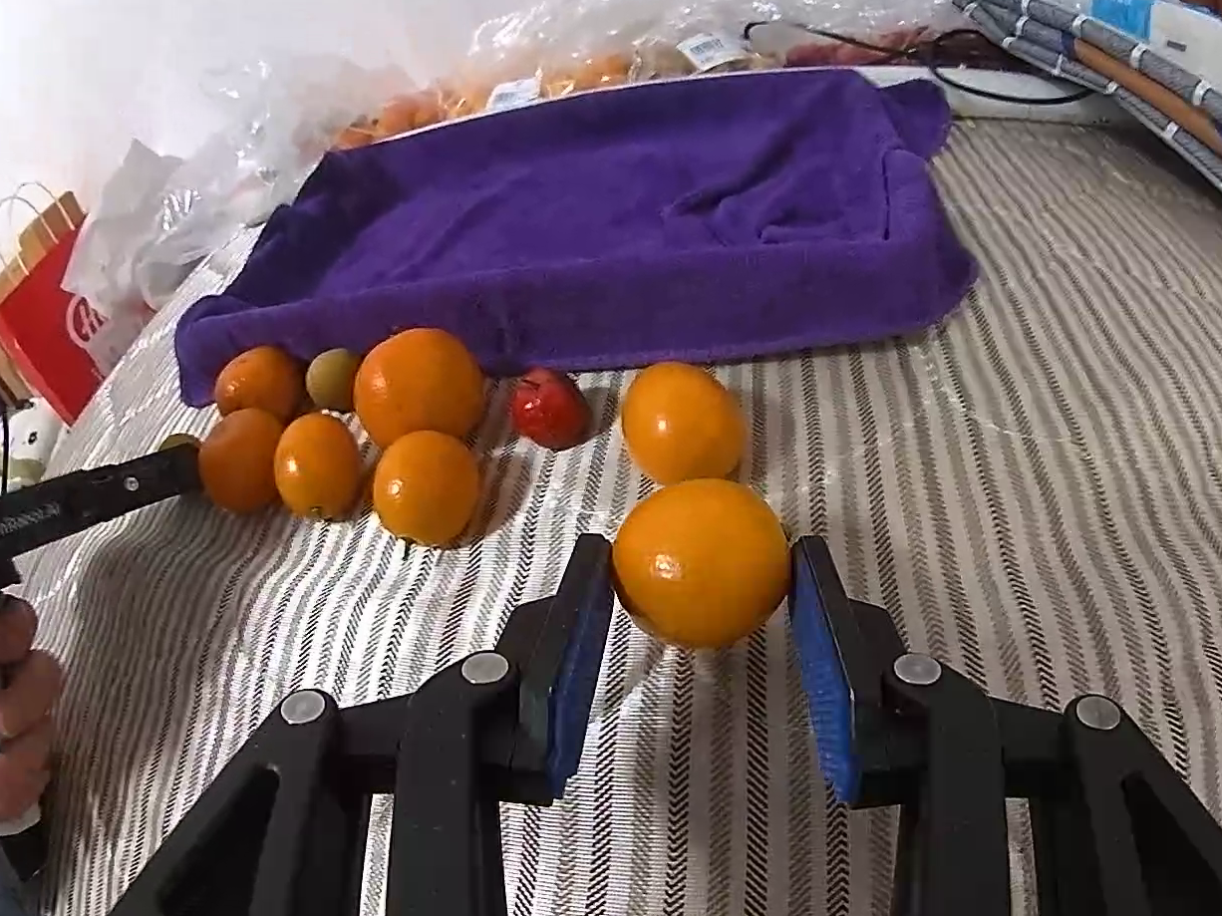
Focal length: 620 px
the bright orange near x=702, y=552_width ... 3.2 cm
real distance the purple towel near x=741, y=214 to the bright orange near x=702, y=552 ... 18.1 cm
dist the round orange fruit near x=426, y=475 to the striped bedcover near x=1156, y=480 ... 20.5 cm
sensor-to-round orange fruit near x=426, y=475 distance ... 15.4 cm
